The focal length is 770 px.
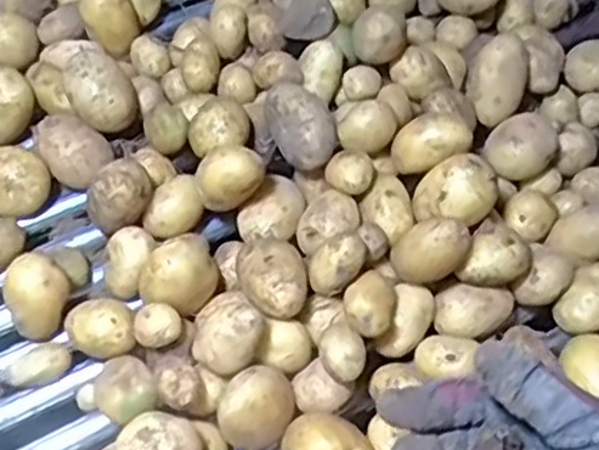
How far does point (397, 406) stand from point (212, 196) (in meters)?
0.186

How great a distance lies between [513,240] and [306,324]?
14.0 centimetres

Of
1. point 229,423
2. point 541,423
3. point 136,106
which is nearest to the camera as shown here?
point 541,423

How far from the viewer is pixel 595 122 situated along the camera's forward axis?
1.931ft

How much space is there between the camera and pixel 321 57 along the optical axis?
55.4cm

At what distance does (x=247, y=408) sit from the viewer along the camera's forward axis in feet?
1.402

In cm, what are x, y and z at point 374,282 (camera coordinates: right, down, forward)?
(4.6, 3.5, 46.6)

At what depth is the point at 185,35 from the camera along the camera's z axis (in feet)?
1.897

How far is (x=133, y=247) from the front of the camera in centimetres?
48.4

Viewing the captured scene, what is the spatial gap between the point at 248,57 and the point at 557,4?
25.3 cm

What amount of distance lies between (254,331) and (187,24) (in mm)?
268

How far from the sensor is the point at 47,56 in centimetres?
56.3

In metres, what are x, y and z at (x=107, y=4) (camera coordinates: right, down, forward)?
(-0.140, -0.161, 0.559)

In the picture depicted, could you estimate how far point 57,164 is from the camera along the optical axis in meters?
0.521

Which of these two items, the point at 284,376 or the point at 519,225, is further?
the point at 519,225

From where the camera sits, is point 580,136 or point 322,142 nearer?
point 322,142

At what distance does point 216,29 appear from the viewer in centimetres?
56.4

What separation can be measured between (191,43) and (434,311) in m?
0.259

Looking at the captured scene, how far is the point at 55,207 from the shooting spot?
540 millimetres

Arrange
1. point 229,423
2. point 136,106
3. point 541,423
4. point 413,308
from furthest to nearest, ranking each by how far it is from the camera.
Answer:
1. point 136,106
2. point 413,308
3. point 229,423
4. point 541,423

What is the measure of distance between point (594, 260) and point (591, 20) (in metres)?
0.246

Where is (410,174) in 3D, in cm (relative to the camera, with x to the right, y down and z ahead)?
(7.4, -3.4, 51.8)

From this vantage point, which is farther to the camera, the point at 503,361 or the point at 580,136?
the point at 580,136
